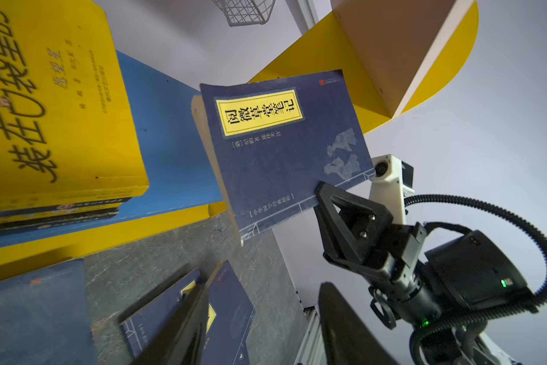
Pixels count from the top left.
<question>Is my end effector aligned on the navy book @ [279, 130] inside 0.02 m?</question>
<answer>no</answer>
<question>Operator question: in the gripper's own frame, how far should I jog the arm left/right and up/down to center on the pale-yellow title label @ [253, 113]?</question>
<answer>left: 0.005 m, then up: 0.056 m</answer>
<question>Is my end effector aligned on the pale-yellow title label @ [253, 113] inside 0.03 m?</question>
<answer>no</answer>
